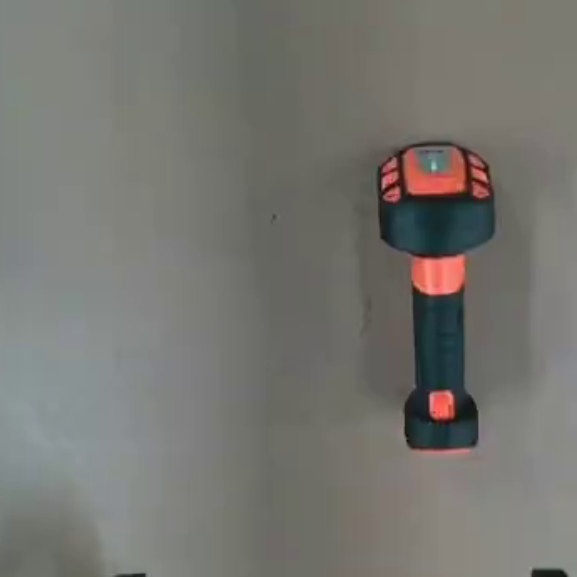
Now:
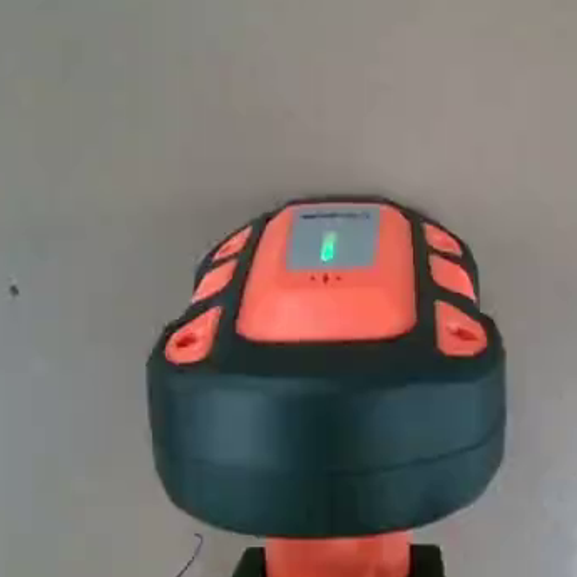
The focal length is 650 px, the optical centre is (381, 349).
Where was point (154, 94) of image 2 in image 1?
[317, 122]
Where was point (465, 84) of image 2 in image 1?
[447, 89]
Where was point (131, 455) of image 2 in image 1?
[335, 279]
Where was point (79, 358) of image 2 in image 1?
[306, 241]
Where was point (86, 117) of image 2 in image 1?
[290, 139]
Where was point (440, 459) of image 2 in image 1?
[455, 229]
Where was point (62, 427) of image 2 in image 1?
[304, 272]
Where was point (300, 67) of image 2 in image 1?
[375, 97]
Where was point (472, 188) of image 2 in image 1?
[458, 134]
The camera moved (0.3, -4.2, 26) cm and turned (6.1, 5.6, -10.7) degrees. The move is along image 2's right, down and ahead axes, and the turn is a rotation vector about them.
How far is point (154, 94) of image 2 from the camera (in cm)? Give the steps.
Same point in image 1: (317, 122)
Lens distortion: small
Without the rotation = (317, 122) rotated by (-6.1, -5.6, 10.7) degrees = (292, 181)
Disparity in x = 292 − 154 = 138 px
Pixels from centre = 292 − 381 = -89 px
Depth = (focal length × move right − pixels from centre × move ahead) / disparity = (650 × 0.3 − (-89) × 26) / 138 = (195 − (-2314)) / 138 = 2509 / 138 = 18.2 cm
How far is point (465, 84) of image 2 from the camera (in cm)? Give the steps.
Same point in image 1: (447, 89)
Lens distortion: small
Without the rotation = (447, 89) rotated by (-6.1, -5.6, 10.7) degrees = (421, 178)
Disparity in y = 178 − 84 = 94 px
Pixels from centre = 178 − 349 = -171 px
Depth = (focal length × move down − pixels from centre × move ahead) / disparity = (650 × (-4.2) − (-171) × 26) / 94 = (-2730 − (-4446)) / 94 = 1716 / 94 = 18.3 cm
